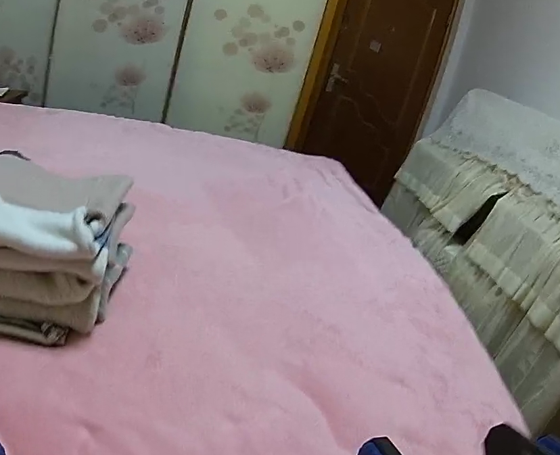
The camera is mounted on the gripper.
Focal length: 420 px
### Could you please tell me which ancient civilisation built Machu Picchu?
The Inca

### Is the spot at (183,82) or the spot at (372,234) the nearer one?
spot at (372,234)

### How far back is the wardrobe at (151,0) relative to the pink bed at (213,405), as seen by the camera? In meters, please. Number only.
1.53

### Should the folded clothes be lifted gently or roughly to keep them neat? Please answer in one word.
Gently

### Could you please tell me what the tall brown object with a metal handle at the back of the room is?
It is a closed door.

### Depth-wise, how much farther is the spot at (331,127) than the spot at (47,63)? In meters, please. Number only.
1.11

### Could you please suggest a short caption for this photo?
Tidy bedroom with folded laundry

### Compute the depth of the spot at (307,101) in camera coordinates. In meters, please. Number only.
2.36

